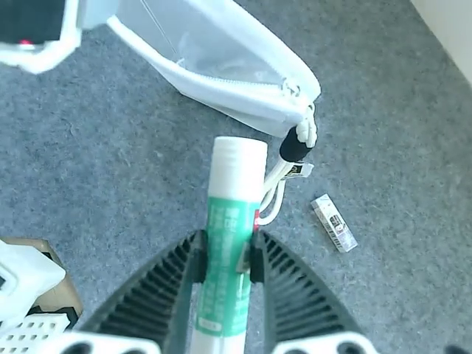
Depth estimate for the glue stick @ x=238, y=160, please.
12 centimeters
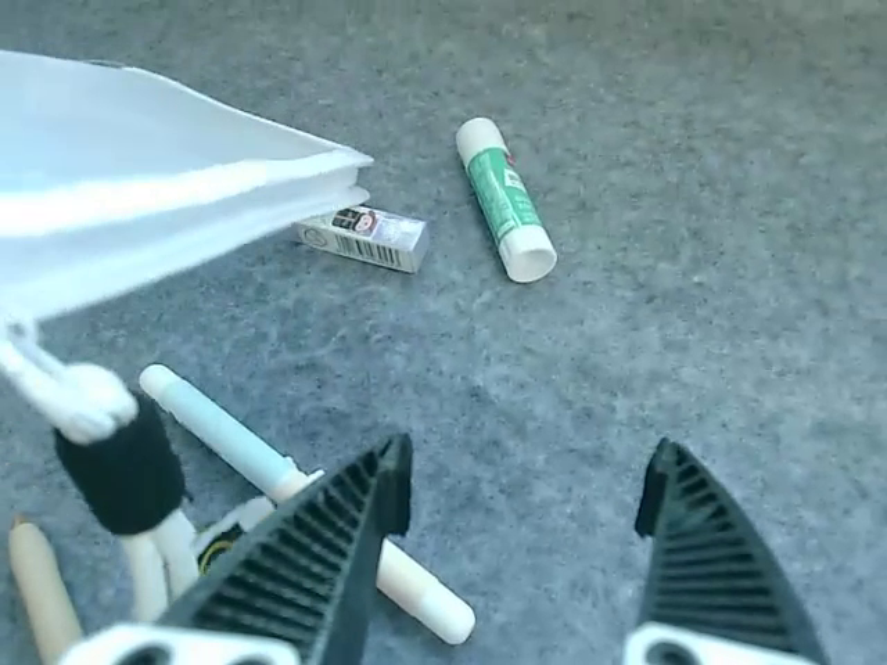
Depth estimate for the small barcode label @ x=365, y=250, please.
25 centimeters
